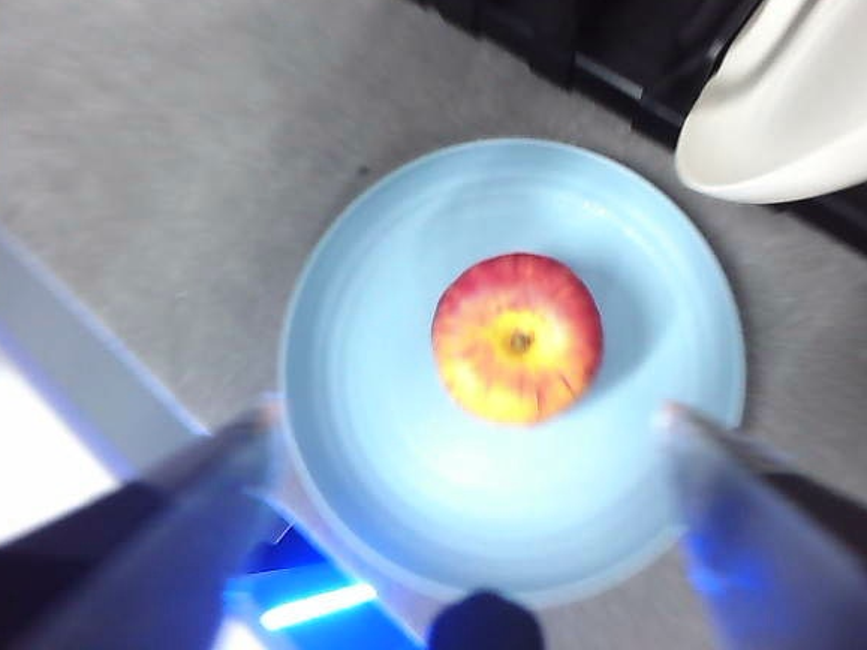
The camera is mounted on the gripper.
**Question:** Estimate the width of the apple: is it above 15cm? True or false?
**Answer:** false

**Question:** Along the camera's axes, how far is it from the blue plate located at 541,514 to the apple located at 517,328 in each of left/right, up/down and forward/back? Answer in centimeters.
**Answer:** 1.3cm to the left; 8.3cm up; 4.7cm back

